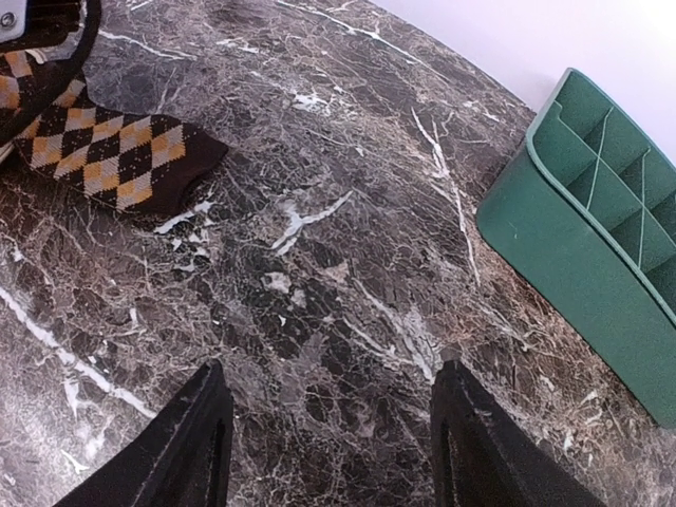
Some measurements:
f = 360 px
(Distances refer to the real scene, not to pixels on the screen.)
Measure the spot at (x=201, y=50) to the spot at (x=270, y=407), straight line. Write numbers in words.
Thirty centimetres.

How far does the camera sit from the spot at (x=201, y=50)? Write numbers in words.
Twenty-nine centimetres.

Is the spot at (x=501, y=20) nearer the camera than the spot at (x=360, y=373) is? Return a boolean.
False

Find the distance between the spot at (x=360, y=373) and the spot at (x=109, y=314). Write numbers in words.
Fourteen centimetres.

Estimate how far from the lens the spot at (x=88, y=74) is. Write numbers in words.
Twenty-five centimetres.

